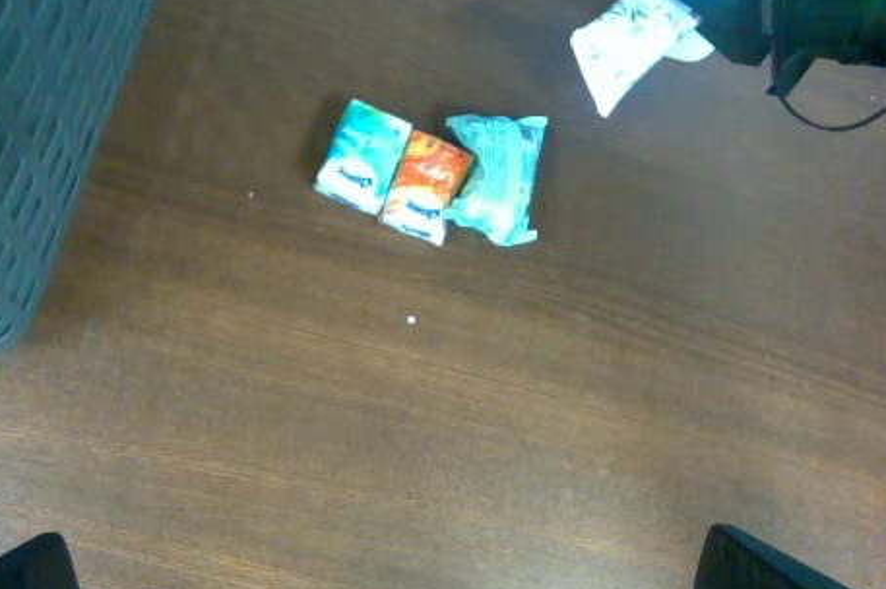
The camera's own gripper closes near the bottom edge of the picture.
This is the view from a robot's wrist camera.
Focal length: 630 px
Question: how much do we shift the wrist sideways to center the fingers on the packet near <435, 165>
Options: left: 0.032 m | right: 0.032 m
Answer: right: 0.032 m

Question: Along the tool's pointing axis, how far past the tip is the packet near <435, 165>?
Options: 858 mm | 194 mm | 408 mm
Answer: 408 mm

